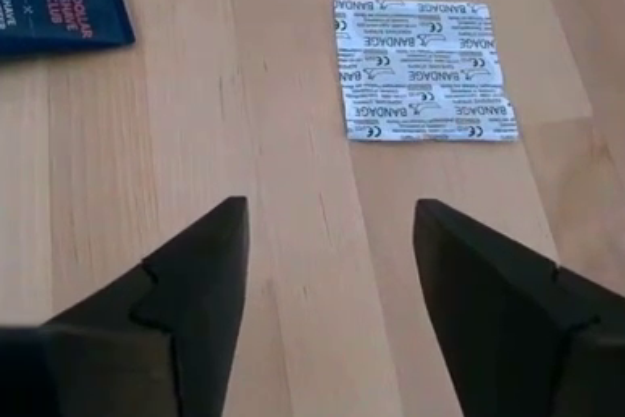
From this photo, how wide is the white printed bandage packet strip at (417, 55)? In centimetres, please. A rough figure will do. 9 centimetres.
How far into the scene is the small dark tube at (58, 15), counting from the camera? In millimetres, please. 251 millimetres.
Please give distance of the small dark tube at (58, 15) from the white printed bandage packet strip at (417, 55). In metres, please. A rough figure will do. 0.18 metres.
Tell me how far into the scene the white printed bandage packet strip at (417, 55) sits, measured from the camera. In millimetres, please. 282 millimetres.
